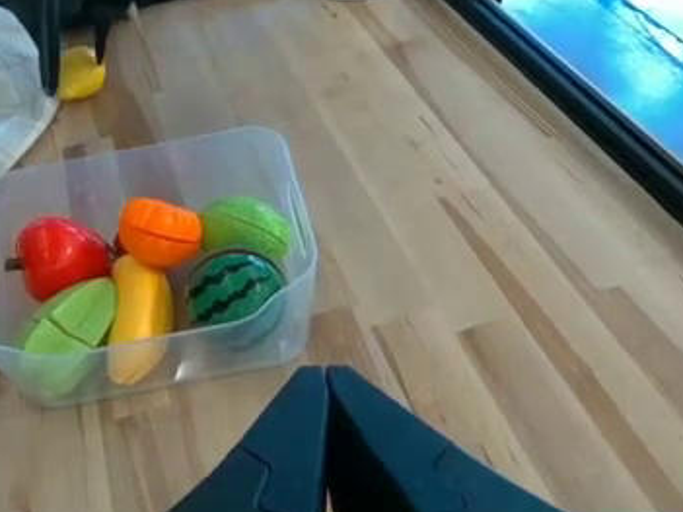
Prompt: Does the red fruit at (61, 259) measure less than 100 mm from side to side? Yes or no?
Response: yes

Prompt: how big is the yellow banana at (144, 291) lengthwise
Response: 71 mm

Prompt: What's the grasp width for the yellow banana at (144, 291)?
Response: 32 mm

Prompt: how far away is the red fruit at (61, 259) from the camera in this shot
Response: 392 mm

